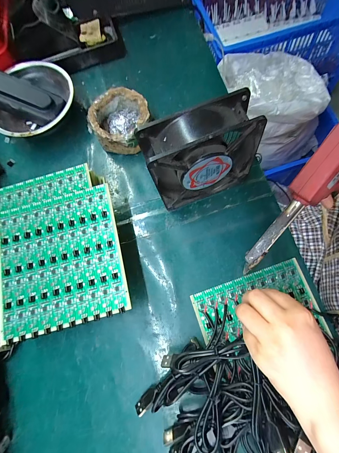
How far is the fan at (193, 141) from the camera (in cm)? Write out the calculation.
Endpoints: (146, 167), (266, 122)
Physical span ≈ 14.9 cm
Span in pixels = √((266 - 146)² + (167 - 122)²) = 128 px
Focal length ≈ 220 px
Depth = focal length · physical span / span in pixels = 220 · 14.9 / 128 = 25.6 cm
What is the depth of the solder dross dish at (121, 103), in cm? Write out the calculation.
Endpoints: (118, 87), (118, 154)
Physical span ≈ 9.7 cm
Span in pixels = 154 - 87 = 67 px
Depth = focal length · physical span / span in pixels = 220 · 9.7 / 67 = 31.9 cm
